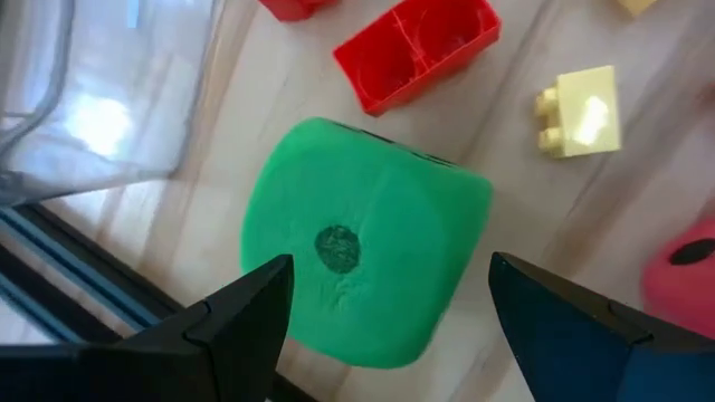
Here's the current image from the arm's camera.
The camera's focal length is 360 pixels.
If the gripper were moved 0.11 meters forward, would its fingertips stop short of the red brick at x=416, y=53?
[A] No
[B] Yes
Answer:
[A] No
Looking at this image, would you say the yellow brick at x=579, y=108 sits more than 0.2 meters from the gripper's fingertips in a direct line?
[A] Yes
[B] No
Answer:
[B] No
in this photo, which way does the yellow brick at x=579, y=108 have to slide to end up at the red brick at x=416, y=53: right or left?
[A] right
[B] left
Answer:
[B] left
